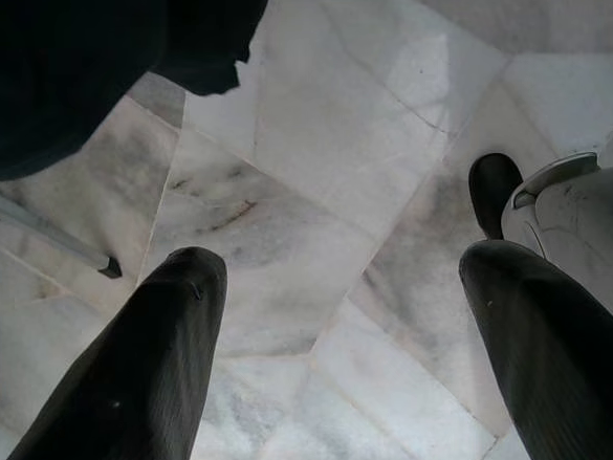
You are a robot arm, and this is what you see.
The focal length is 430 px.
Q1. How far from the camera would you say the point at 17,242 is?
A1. 75.6 cm

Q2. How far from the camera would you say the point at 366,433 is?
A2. 67.9 cm

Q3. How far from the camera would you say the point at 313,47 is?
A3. 60.5 cm

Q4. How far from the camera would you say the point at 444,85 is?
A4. 57.9 cm

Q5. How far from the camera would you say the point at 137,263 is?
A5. 71.5 cm

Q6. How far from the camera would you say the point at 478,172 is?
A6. 57.6 cm

